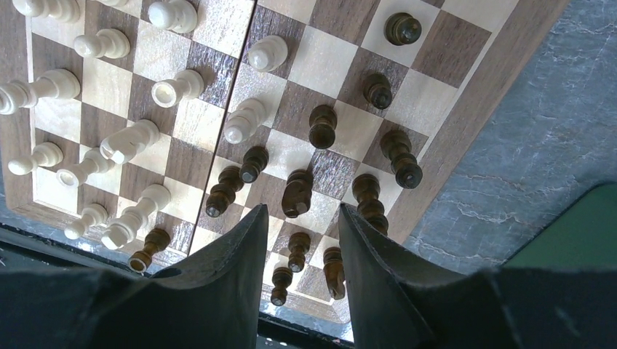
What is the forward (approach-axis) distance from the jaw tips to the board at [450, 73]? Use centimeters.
6.8 cm.
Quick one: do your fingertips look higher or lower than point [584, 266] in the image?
Higher.
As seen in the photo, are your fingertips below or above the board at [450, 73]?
Below.
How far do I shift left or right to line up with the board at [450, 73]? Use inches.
Right by 3.2 in.
